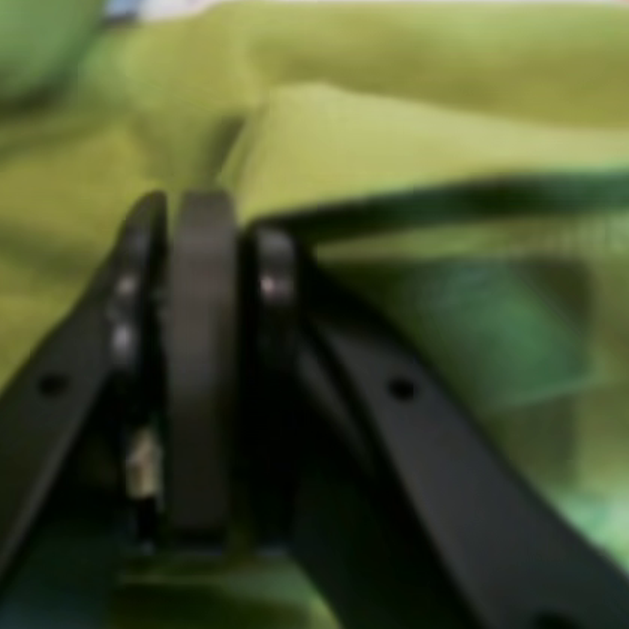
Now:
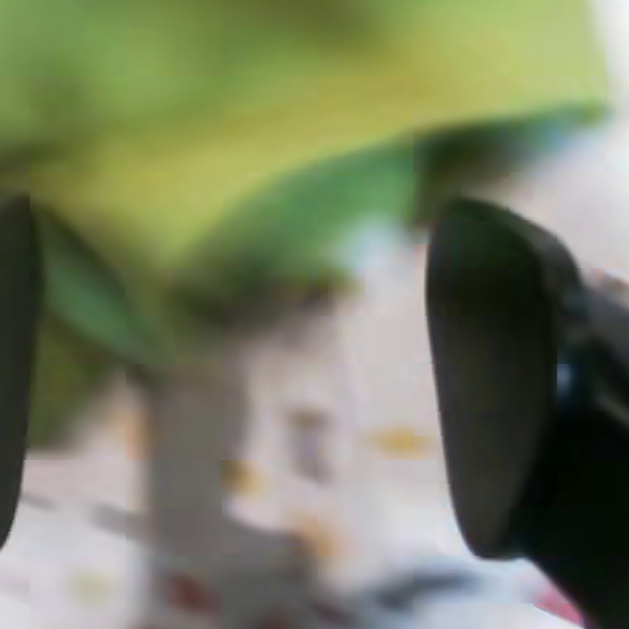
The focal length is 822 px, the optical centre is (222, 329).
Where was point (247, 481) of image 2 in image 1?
out of view
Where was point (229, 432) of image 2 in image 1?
out of view
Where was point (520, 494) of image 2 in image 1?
on the gripper
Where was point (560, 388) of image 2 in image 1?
on the gripper
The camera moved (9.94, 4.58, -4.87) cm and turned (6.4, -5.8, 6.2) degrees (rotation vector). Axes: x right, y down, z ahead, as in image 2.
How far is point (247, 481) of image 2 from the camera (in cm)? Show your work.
Same point in image 1: out of view, so can't triangulate
Depth by eye ≈ 16.4 cm
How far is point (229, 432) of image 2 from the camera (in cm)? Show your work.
Same point in image 1: out of view, so can't triangulate
Depth by eye ≈ 16.3 cm
